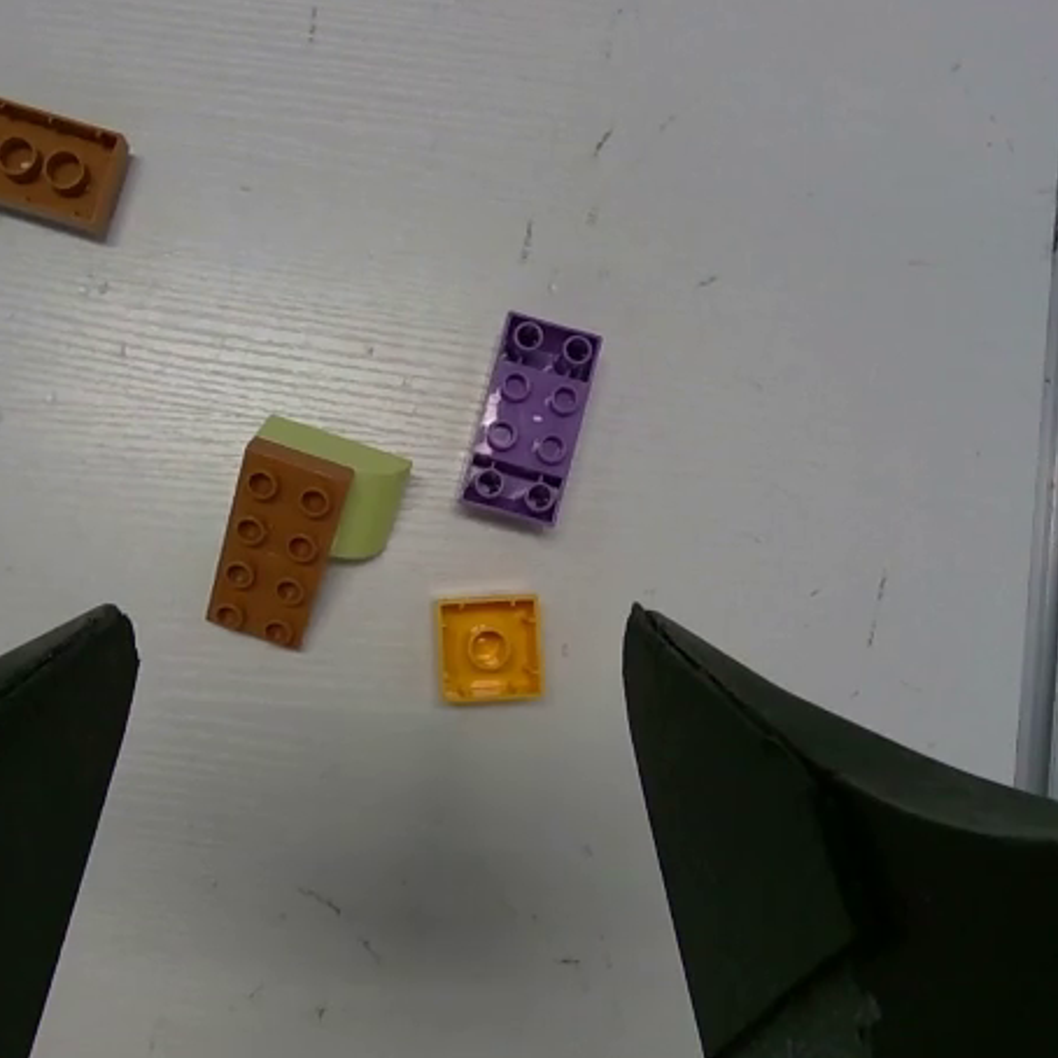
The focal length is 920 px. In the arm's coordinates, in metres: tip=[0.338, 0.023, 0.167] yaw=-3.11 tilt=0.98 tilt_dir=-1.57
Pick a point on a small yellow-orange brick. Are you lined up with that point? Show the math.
Small yellow-orange brick: pixel (485, 649)
Going straight down, the gripper lands at: (375, 620)
Error right in the picture ≈ 0.035 m
Error up in the picture ≈ -0.008 m
Picture right, in the arm's axes = (cos(yaw), sin(yaw)) = (cos(-3.11), sin(-3.11)) = (-1.000, -0.032)
Picture up, in the arm's axes = (-sin(yaw), cos(yaw)) = (0.032, -1.000)
Move = error right × picture right + error up × picture up = 0.035 × (-1.000, -0.032) + (-0.008) × (0.032, -1.000) = (-0.035, 0.007) m
Target = tip + move = (0.338, 0.023) + (-0.035, 0.007) = (0.303, 0.030) m
Length of the move = √((-0.035)² + 0.007²) = 0.036 m
Lined up (within 0.02 m)? 0.036 ≥ 0.02, so no
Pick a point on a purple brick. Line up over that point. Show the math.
Purple brick: pixel (532, 420)
Going straight down, the gripper lands at: (375, 620)
Error right in the picture ≈ 0.049 m
Error up in the picture ≈ 0.063 m
Picture right, in the arm's axes = (cos(yaw), sin(yaw)) = (cos(-3.11), sin(-3.11)) = (-1.000, -0.032)
Picture up, in the arm's axes = (-sin(yaw), cos(yaw)) = (0.032, -1.000)
Move = error right × picture right + error up × picture up = 0.049 × (-1.000, -0.032) + 0.063 × (0.032, -1.000) = (-0.047, -0.065) m
Target = tip + move = (0.338, 0.023) + (-0.047, -0.065) = (0.291, -0.042) m
Length of the move = √((-0.047)² + (-0.065)²) = 0.080 m
Lined up already (within 0.02 m)? 0.080 ≥ 0.02, so no
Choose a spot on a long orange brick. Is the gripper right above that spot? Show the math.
Long orange brick: pixel (17, 159)
Going straight down, the gripper lands at: (375, 620)
Error right in the picture ≈ -0.119 m
Error up in the picture ≈ 0.150 m
Picture right, in the arm's axes = (cos(yaw), sin(yaw)) = (cos(-3.11), sin(-3.11)) = (-1.000, -0.032)
Picture up, in the arm's axes = (-sin(yaw), cos(yaw)) = (0.032, -1.000)
Move = error right × picture right + error up × picture up = -0.119 × (-1.000, -0.032) + 0.150 × (0.032, -1.000) = (0.124, -0.146) m
Target = tip + move = (0.338, 0.023) + (0.124, -0.146) = (0.462, -0.123) m
Length of the move = √(0.124² + (-0.146)²) = 0.192 m
Lined up (within 0.02 m)? 0.192 ≥ 0.02, so no
